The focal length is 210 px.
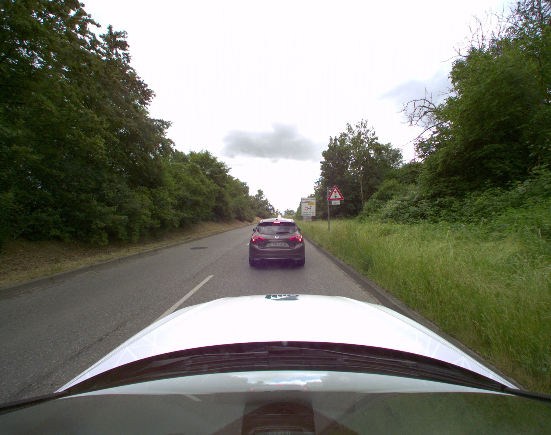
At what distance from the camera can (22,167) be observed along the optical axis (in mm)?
6147

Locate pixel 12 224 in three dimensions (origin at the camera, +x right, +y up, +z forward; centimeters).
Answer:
(-792, -24, 613)

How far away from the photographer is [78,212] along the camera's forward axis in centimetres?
756

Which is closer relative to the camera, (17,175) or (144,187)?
(17,175)

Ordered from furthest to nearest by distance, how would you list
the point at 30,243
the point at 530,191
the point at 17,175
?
the point at 530,191, the point at 30,243, the point at 17,175

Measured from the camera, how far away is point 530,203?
7006mm

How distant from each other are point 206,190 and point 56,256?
1063 cm

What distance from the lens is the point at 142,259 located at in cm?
767

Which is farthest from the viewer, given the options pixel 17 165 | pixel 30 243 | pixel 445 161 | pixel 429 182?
pixel 429 182

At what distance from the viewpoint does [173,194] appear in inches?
543

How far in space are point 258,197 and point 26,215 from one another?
239 ft

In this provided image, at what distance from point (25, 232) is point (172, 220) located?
600 centimetres

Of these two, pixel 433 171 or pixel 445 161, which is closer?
pixel 445 161

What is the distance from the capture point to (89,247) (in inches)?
319

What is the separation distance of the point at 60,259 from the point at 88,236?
1.92 metres

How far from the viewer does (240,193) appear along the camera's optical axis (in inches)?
1576

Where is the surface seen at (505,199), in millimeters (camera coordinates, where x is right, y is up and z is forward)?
(9726, 720, 8882)

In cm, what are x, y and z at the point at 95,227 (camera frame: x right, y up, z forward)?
(-707, -42, 793)

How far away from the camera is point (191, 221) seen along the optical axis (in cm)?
1984

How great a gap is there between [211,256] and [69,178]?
6.03 meters

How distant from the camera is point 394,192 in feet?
70.3

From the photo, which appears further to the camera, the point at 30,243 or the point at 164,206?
the point at 164,206

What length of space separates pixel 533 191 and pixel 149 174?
17.9 metres
